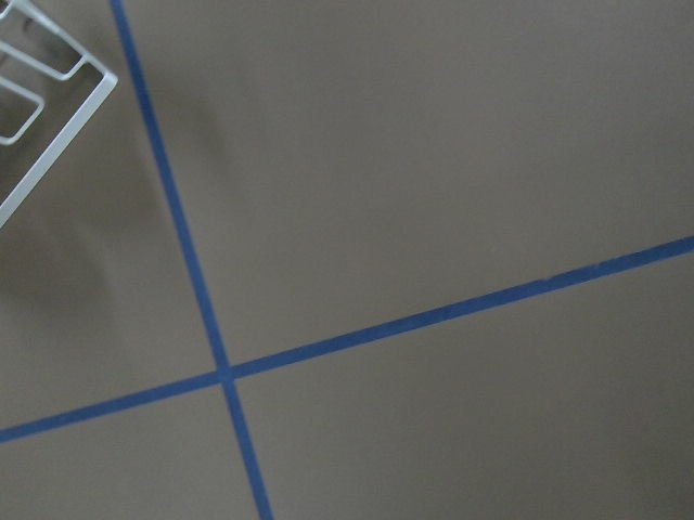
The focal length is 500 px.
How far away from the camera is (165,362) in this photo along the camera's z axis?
36.9 centimetres

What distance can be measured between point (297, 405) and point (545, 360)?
17.2 centimetres

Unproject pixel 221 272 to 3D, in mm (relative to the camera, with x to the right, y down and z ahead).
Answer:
(-91, 7, 366)

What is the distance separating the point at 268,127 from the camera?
1.195ft

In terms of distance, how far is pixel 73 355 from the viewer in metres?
0.38

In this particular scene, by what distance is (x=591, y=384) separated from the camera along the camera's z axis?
331mm

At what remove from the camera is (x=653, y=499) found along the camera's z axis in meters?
0.33

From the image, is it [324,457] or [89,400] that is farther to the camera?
[89,400]

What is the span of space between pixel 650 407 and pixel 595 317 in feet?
0.22

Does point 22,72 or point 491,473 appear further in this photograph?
point 22,72

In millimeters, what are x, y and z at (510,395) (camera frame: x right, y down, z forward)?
(109, 89, 338)

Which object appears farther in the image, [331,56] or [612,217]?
[331,56]

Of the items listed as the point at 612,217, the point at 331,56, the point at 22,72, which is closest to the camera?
the point at 612,217

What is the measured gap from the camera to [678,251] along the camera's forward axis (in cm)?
32.6

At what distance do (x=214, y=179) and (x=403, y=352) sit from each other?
185mm

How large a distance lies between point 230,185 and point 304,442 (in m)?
0.19

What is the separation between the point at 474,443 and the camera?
340 millimetres

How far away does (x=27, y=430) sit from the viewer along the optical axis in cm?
38.2

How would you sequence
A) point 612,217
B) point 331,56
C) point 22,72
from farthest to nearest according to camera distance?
1. point 22,72
2. point 331,56
3. point 612,217

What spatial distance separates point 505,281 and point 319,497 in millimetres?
198

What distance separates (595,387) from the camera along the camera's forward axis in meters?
0.33

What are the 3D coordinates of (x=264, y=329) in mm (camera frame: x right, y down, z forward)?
(-60, 48, 361)

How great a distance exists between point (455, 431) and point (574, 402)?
8.0cm
